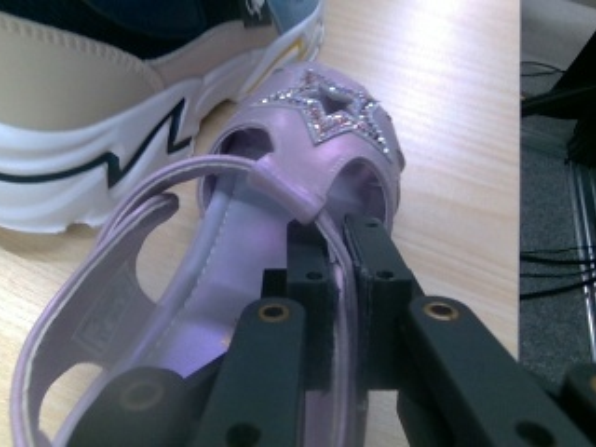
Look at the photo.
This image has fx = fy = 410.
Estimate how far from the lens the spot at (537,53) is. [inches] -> 63.4 inches.
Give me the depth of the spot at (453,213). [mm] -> 178 millimetres.
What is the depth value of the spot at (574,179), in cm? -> 118.9 centimetres.
